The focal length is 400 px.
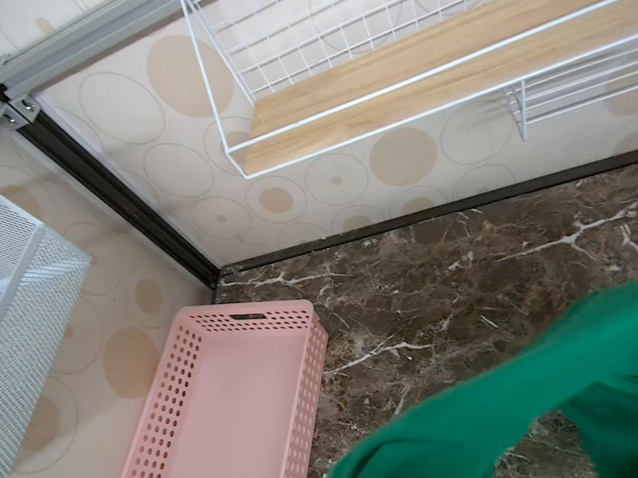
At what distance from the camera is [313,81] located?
1.604 feet

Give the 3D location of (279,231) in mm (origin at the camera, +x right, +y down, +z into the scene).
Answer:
(-70, -10, 763)

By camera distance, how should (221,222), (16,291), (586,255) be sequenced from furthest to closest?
(221,222)
(586,255)
(16,291)

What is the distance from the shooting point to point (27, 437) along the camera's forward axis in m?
0.470

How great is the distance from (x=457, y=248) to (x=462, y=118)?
0.585ft

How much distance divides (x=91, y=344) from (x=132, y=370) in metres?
0.077

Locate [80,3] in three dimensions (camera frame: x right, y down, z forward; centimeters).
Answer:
(-25.7, -23.6, 48.2)

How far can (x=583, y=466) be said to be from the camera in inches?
15.55

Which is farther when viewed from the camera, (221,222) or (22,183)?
(221,222)

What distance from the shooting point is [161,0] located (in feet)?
1.500

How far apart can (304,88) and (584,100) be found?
1.260 feet

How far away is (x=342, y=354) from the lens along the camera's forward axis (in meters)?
0.594

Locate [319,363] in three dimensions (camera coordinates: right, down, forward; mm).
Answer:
(2, 172, 576)

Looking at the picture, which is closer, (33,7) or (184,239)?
(33,7)

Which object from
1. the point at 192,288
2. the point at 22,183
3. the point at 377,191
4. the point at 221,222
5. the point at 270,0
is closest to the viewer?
the point at 270,0

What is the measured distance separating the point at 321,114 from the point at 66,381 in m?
0.453

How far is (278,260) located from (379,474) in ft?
2.293

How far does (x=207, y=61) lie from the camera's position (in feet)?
1.719

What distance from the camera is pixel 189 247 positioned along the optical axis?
0.784 meters

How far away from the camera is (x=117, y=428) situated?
57.4 centimetres

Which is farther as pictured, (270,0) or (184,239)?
(184,239)

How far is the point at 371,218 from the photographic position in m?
0.733

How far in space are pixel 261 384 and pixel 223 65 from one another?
42.2 cm
